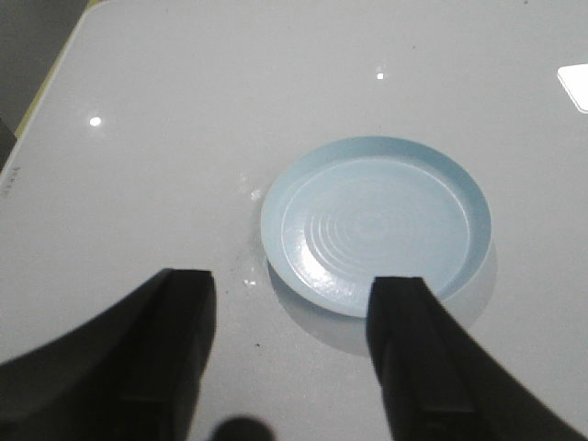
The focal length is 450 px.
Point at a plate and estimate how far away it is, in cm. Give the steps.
Position in the image: (368, 207)
Endpoints: (264, 247), (484, 199)
Apparent size = √((484 − 264)² + (247 − 199)²) = 225 px
Actual size ≈ 18.8 cm
Depth = focal length × actual size ÷ apparent size = 450 × 18.8 ÷ 225 = 37.6 cm
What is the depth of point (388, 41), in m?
0.555
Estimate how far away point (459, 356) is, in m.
0.085
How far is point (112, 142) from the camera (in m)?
0.508
